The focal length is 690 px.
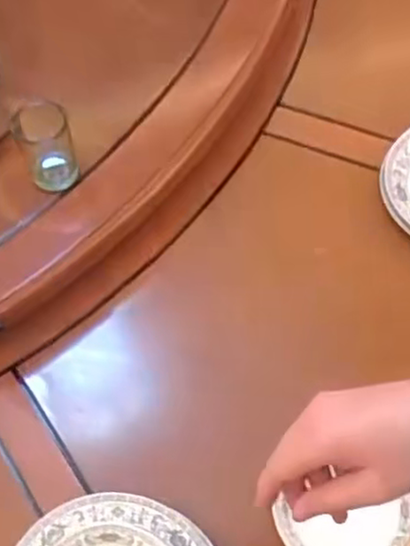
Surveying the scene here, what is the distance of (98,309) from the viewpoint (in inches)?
26.20

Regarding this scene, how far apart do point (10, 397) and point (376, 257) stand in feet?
1.246

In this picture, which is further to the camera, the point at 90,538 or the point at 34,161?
the point at 34,161

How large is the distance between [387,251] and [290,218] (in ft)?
0.336

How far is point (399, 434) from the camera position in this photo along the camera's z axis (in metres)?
0.399

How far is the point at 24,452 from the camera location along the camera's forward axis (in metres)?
0.629

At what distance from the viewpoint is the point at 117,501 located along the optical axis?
53.4cm

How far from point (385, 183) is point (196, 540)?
395 millimetres

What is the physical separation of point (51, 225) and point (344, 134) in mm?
323

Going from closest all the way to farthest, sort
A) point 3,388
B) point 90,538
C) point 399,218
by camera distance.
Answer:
1. point 90,538
2. point 3,388
3. point 399,218

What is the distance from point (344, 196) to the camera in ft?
2.413

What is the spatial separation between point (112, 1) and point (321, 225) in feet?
2.597

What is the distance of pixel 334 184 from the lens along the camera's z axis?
74.2 centimetres

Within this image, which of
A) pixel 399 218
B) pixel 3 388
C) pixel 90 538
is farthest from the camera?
pixel 399 218

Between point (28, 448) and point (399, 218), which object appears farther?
point (399, 218)

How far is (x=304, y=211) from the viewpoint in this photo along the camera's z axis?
0.733 m

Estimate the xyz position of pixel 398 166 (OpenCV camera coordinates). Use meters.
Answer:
(0.189, -0.101, 0.718)

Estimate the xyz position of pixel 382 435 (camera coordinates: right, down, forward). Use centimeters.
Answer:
(10.3, 9.5, 40.2)

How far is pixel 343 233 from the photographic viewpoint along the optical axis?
0.718 meters

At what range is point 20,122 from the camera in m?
0.627

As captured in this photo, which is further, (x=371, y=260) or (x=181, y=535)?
(x=371, y=260)

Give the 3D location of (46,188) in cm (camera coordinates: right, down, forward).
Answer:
(-14.7, -7.6, 65.2)

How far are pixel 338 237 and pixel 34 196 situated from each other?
302 mm
